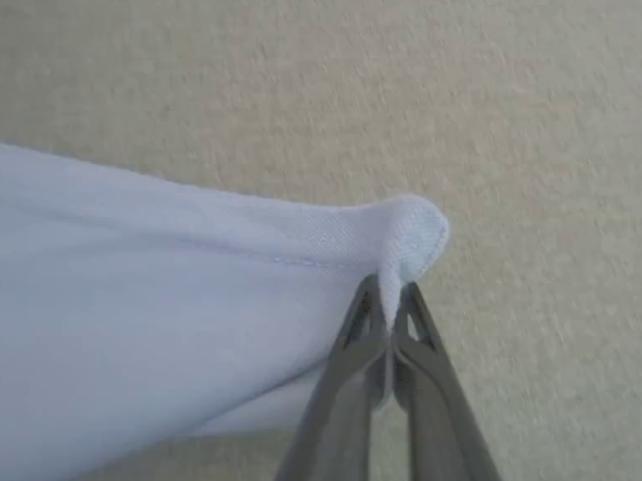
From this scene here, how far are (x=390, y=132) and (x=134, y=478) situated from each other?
0.530 feet

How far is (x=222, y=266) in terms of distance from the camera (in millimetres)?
149

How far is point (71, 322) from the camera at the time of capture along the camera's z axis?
14.4 centimetres

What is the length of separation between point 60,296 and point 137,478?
2.61 inches

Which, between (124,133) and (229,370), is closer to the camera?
(229,370)

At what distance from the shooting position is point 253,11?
203 millimetres

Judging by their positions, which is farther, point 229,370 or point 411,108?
point 411,108

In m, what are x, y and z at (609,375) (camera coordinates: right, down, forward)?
(0.111, 0.052, 0.142)

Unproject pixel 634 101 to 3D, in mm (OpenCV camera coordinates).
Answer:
(162, -73, 191)

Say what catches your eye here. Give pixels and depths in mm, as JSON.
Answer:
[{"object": "garment", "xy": [93, 316], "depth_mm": 145}]

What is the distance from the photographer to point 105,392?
13.7 centimetres

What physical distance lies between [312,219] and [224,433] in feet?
0.26

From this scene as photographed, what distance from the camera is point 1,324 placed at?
0.14 meters

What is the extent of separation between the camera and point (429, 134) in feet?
0.58

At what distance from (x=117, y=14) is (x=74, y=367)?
161mm

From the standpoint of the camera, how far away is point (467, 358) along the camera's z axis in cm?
14.2

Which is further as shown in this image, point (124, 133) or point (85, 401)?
point (124, 133)

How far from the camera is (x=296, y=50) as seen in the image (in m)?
0.19
